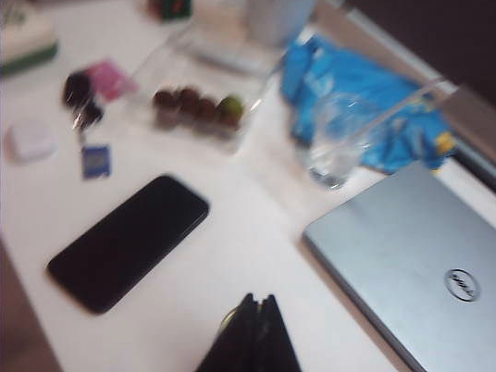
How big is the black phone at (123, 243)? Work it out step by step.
True span ≈ 16.1 cm
Edges: (71, 293), (183, 186)
Apparent span = √((183 - 71)² + (293 - 186)²) = 155 px
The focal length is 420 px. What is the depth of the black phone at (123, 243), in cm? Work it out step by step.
Distance from the camera = focal length · true span / apparent span = 420 · 16.1 / 155 = 43.6 cm
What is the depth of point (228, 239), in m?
0.493
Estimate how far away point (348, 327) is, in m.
0.451
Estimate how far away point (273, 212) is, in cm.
53.1
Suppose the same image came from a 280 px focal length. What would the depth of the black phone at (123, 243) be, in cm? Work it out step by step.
Distance from the camera = focal length · true span / apparent span = 280 · 16.1 / 155 = 29.1 cm
